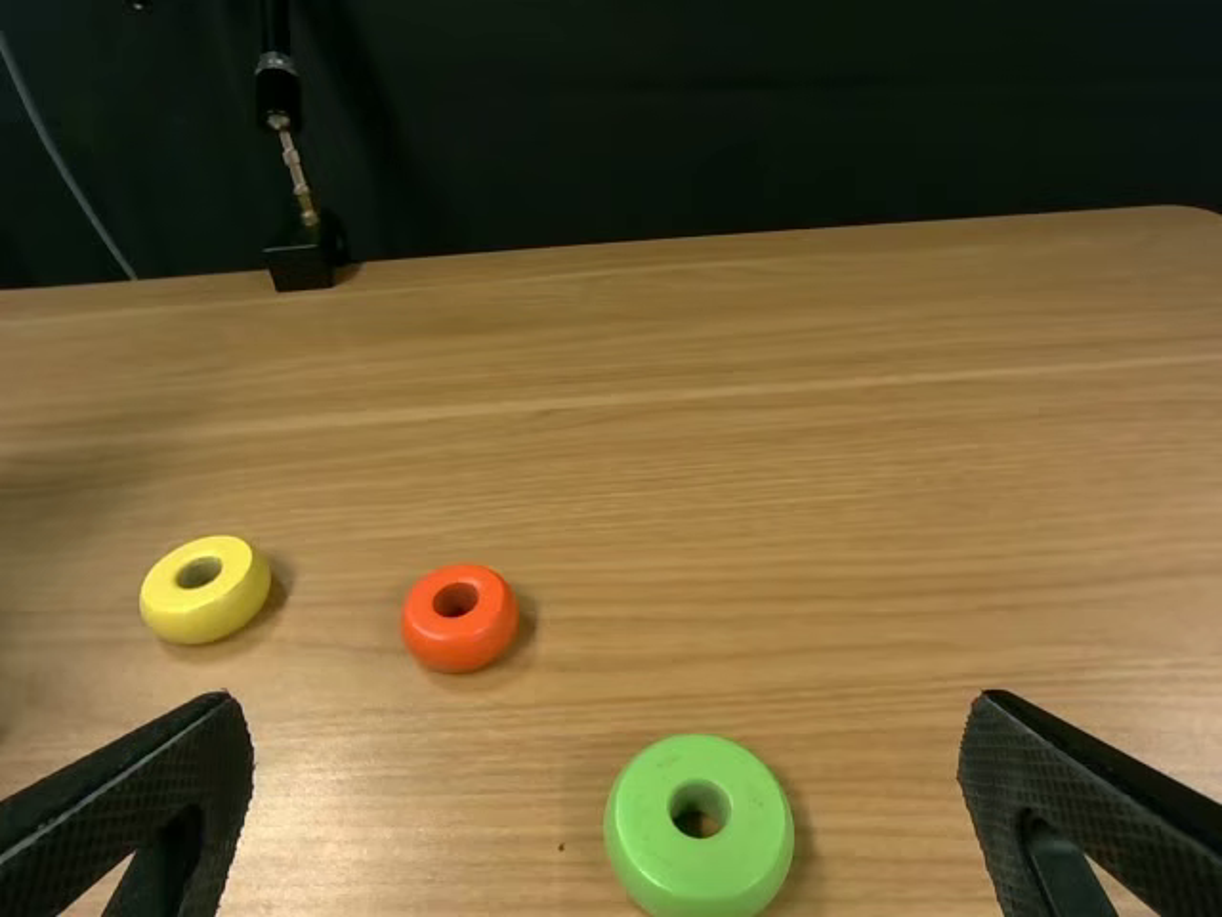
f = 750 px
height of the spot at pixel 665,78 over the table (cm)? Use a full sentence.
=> The spot at pixel 665,78 is 10.2 centimeters above the table.
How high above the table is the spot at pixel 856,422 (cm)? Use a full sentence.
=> Measured up from the table, the spot at pixel 856,422 is at 0.0 centimeters.
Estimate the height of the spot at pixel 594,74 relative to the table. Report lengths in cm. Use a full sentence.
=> The spot at pixel 594,74 is 10.9 centimeters above the table.
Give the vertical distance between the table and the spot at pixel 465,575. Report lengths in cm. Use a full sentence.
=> The spot at pixel 465,575 is 2.0 centimeters above the table.
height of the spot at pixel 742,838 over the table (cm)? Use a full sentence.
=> Measured up from the table, the spot at pixel 742,838 is at 2.0 centimeters.
